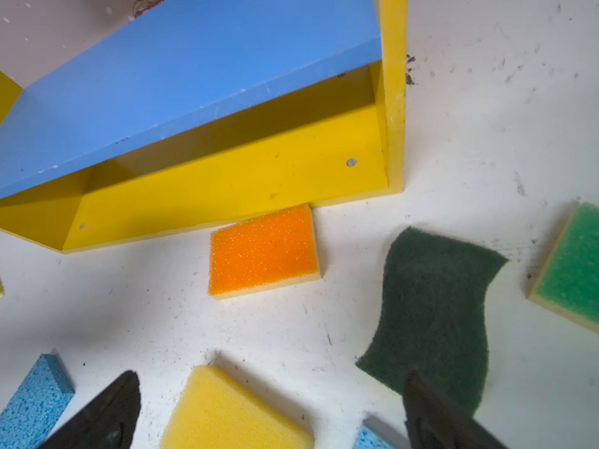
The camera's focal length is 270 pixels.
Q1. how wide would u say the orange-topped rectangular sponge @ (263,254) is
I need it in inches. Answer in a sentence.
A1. Side to side, the width of the orange-topped rectangular sponge @ (263,254) is about 2.8 in.

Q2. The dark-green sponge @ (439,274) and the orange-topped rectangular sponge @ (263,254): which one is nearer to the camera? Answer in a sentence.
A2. Comparing the dark-green sponge @ (439,274) with the orange-topped rectangular sponge @ (263,254), the nearer to the camera is the dark-green sponge.

